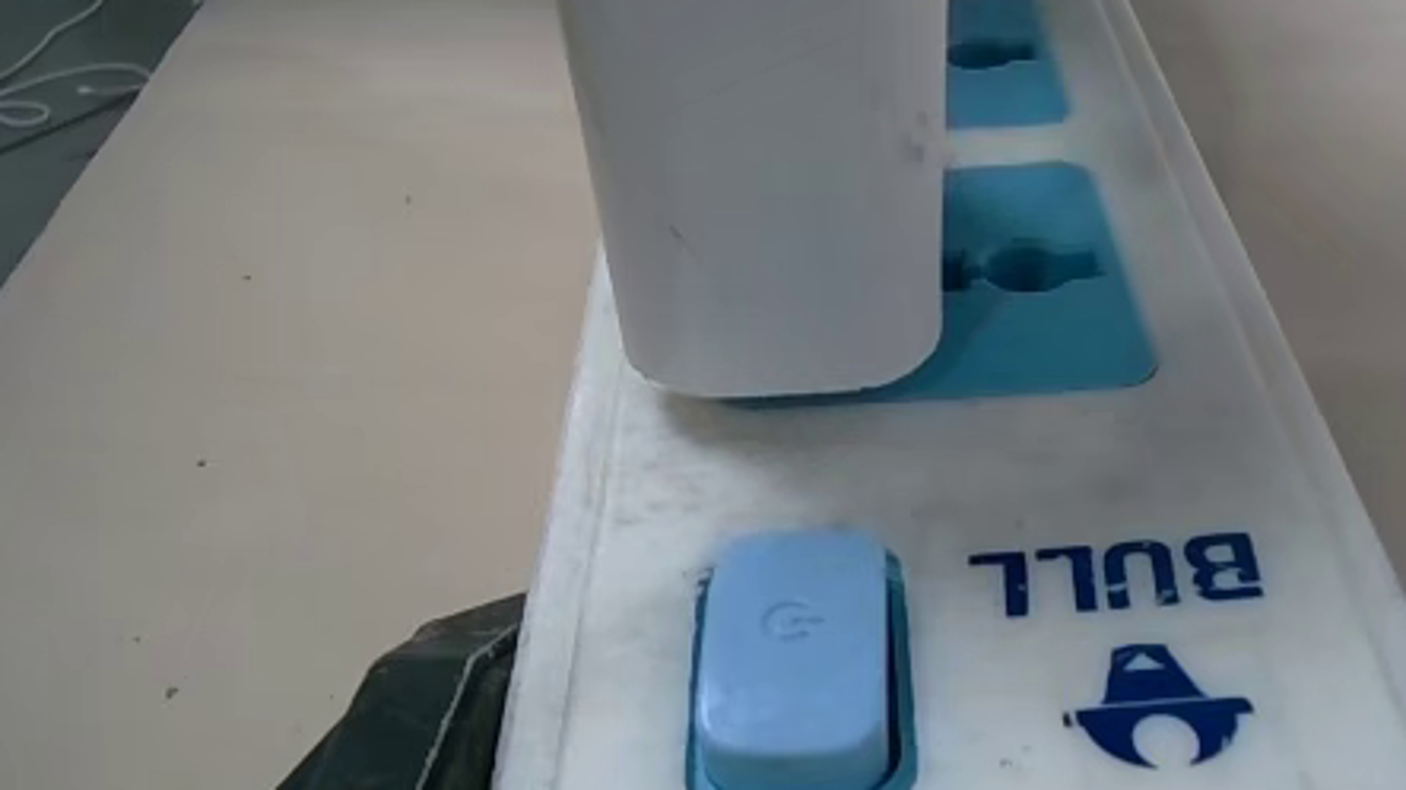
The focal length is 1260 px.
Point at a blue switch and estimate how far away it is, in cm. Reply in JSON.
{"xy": [785, 664], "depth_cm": 6.8}
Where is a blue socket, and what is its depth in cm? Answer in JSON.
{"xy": [1048, 280], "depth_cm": 10.2}
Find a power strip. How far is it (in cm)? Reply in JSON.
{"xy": [928, 490], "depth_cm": 8.1}
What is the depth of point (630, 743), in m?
0.07
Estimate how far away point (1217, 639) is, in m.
0.07
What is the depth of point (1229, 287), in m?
0.10
